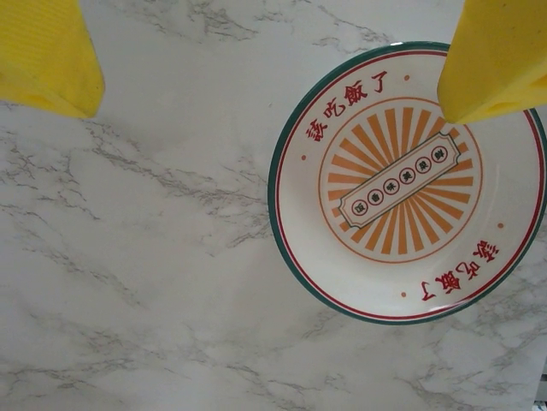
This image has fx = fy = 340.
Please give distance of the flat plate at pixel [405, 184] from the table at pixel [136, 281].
I get 22.7 centimetres.
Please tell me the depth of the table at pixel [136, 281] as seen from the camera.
27.4 centimetres, roughly.
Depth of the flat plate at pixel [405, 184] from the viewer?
Approximately 25.1 centimetres.
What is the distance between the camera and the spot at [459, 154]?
It's about 24.7 centimetres away.
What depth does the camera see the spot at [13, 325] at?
It's about 27.8 centimetres away.
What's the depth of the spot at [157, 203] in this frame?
About 26.1 centimetres.
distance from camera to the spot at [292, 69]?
That's 24.4 centimetres.
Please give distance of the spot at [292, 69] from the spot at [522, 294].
Around 27.0 centimetres.
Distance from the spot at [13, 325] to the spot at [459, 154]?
Roughly 38.4 centimetres in a straight line.
